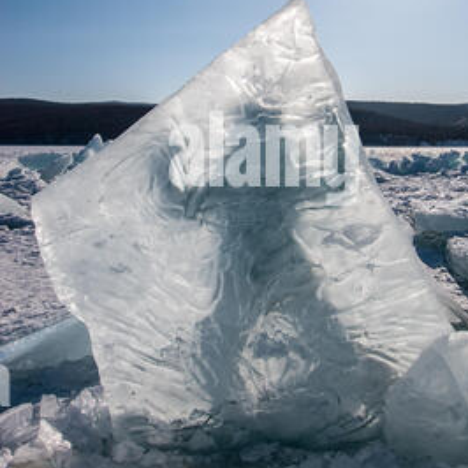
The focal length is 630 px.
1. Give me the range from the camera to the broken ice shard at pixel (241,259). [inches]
Somewhere near 57.3 inches.
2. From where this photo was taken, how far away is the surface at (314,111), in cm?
It's 155.5 centimetres away.
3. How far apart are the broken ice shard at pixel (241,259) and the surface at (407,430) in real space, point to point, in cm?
About 51.5 centimetres.
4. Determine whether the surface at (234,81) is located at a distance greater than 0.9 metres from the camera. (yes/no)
Yes
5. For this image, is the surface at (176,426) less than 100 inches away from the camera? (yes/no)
Yes
